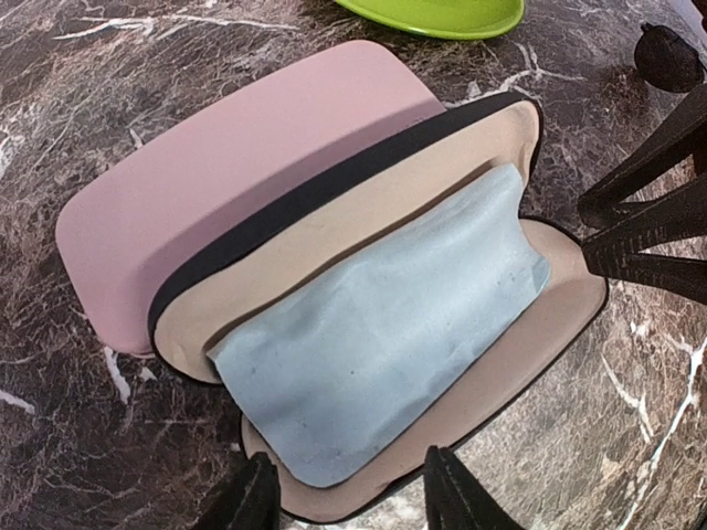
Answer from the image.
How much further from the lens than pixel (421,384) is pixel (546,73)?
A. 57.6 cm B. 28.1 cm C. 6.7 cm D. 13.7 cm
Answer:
C
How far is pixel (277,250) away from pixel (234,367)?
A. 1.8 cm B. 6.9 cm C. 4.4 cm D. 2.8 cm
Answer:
C
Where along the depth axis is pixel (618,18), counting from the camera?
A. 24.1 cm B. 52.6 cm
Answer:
A
